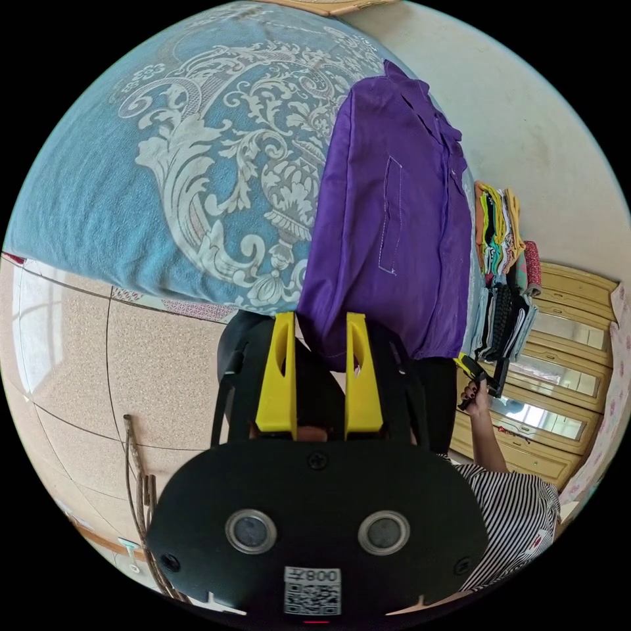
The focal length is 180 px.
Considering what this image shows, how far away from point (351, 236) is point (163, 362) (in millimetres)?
777

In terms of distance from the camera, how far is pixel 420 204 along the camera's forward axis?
0.860 feet

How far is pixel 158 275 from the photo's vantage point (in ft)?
0.359

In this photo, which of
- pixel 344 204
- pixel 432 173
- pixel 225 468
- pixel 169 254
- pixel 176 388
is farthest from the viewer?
pixel 176 388

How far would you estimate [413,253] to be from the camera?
0.851 feet

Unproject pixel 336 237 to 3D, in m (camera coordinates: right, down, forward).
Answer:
(0.018, -0.075, 0.157)

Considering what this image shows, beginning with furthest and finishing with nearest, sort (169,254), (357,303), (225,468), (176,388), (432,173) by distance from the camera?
(176,388) → (432,173) → (357,303) → (169,254) → (225,468)

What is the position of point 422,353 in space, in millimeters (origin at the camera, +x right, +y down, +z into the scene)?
(233, 72, 365)

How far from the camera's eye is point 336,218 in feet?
0.503

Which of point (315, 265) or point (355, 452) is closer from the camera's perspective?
point (355, 452)

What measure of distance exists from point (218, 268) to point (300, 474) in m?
0.140

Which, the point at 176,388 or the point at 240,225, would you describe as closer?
the point at 240,225

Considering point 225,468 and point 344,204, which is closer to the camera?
point 225,468

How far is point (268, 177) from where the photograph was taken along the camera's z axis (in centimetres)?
12.9

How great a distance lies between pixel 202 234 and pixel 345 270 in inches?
4.86

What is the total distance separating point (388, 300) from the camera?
0.780 feet

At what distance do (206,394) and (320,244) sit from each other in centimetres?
82.3

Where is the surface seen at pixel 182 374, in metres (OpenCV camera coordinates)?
(-0.540, 0.217, 0.611)

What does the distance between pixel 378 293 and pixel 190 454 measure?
3.732 ft

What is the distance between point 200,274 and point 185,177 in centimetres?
7.9

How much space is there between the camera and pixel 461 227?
17.54 inches

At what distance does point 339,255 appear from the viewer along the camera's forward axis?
162 mm

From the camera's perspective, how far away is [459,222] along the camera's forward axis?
42.4cm
